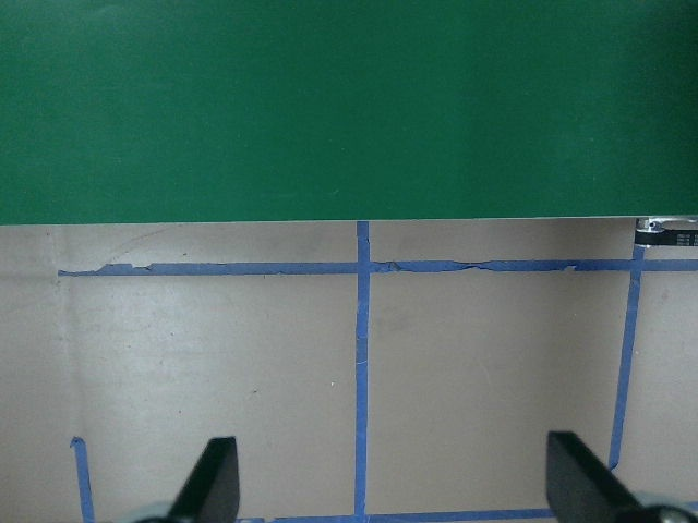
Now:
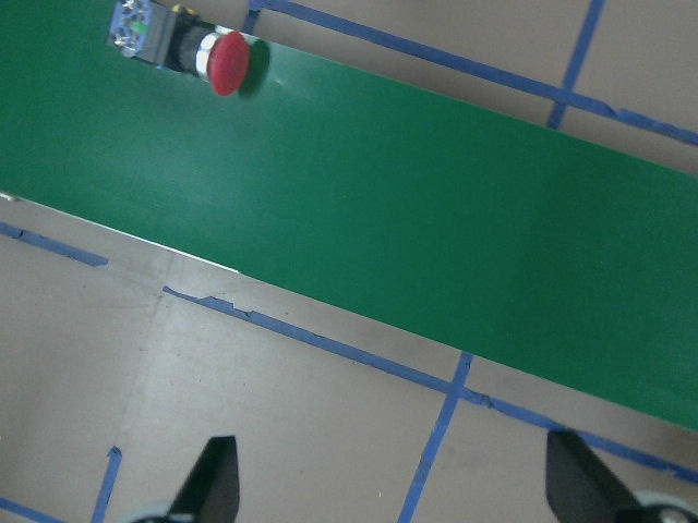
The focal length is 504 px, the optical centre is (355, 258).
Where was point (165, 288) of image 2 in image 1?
[59, 272]
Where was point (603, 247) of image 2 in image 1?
[430, 80]
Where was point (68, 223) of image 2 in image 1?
out of view
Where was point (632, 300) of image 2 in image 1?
[471, 120]
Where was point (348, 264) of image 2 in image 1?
[208, 177]
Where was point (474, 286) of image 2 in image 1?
[330, 156]
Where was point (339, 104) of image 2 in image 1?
[139, 25]
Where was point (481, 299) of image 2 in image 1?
[340, 166]
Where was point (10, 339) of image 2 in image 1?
out of view
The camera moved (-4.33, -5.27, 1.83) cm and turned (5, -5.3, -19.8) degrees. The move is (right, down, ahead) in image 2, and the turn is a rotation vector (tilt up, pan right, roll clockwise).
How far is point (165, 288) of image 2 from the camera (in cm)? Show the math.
In image 1: (59, 272)
Lens distortion: small
Corrected for the turn = (59, 272) rotated by (-5, 5.3, 19.8) degrees = (123, 225)
Parallax in y = 225 - 288 = -63 px
Pixels from centre = 225 - 258 = -33 px
Depth = (focal length * move down - pixels from centre * move ahead) / parallax = (504 * (-5.27) - (-33) * 1.83) / (-63) = (-2656.08 - (-60.39)) / (-63) = -2595.69 / (-63) = 41.2 cm
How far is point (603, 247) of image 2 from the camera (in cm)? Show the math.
In image 1: (430, 80)
Lens distortion: small
Corrected for the turn = (430, 80) rotated by (-5, 5.3, 19.8) degrees = (524, 167)
Parallax in y = 167 - 247 = -80 px
Pixels from centre = 167 - 258 = -91 px
Depth = (focal length * move down - pixels from centre * move ahead) / parallax = (504 * (-5.27) - (-91) * 1.83) / (-80) = (-2656.08 - (-166.53)) / (-80) = -2489.55 / (-80) = 31.1 cm
